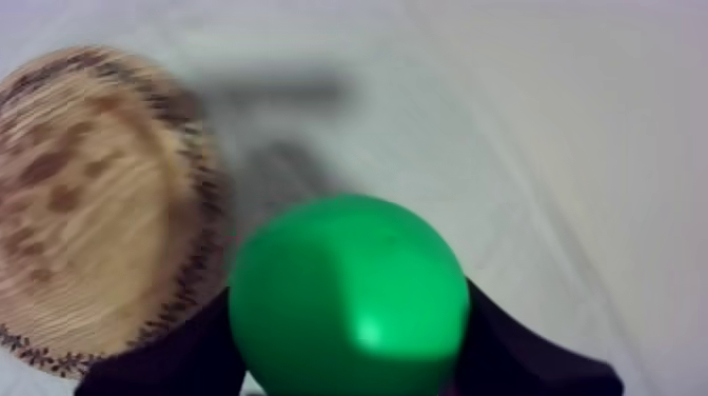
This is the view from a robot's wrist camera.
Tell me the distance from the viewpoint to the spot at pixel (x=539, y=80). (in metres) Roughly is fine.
0.36
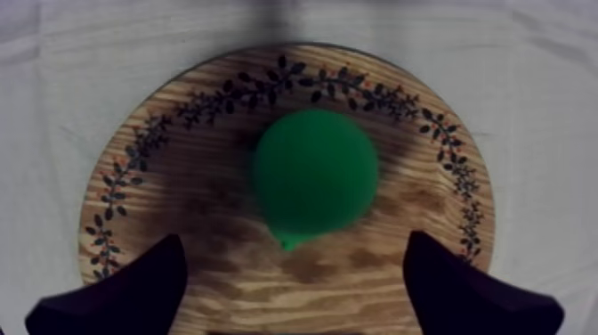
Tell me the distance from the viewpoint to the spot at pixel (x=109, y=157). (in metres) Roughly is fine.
0.18
